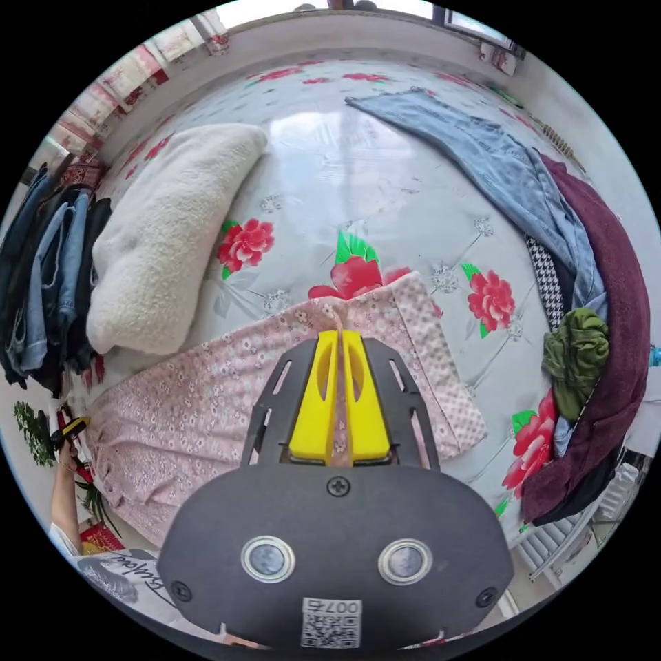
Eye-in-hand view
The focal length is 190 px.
Input: The spot at 383,222 is how far from the camera (millimetres)?
Output: 216 millimetres
Input: Between the spot at 351,228 and the spot at 175,248, which is nearer the lens?
Output: The spot at 175,248
Input: Distance of the spot at 383,222 relative to the spot at 220,318 (millimetres)?
Output: 242 millimetres
